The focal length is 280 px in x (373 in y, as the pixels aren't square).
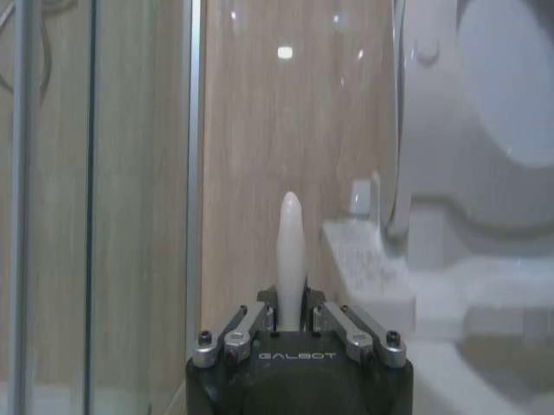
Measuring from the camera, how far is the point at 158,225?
2.374ft

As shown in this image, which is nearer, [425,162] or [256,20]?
[425,162]

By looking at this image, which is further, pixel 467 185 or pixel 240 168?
pixel 240 168

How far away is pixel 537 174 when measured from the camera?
0.39m

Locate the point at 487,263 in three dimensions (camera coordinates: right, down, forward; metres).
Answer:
(0.322, 0.056, 0.428)

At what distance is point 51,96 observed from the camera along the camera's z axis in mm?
783

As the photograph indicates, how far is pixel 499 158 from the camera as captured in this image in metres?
0.39

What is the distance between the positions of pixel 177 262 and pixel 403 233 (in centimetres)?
53.8

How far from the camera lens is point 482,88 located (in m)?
0.46

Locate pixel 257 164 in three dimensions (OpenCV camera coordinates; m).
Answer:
(-0.059, -0.102, 0.766)

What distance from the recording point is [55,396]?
73.5 centimetres

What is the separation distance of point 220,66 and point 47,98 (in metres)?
0.49

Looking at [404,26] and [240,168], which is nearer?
[404,26]

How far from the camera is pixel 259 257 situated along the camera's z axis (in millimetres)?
752

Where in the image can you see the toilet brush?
(289, 255)

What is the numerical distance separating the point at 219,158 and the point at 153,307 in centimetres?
33.0

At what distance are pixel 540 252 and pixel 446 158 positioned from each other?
0.19m

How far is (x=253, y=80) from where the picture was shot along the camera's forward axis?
776mm
